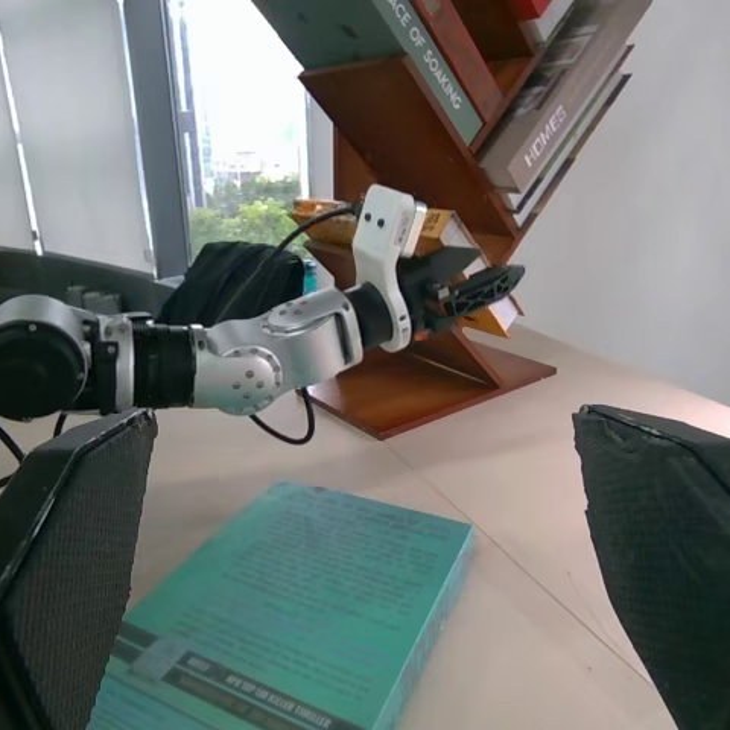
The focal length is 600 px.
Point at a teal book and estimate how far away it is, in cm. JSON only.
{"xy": [301, 622], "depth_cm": 34.1}
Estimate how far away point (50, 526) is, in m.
0.065
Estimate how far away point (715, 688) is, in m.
0.066
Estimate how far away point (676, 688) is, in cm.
7.4
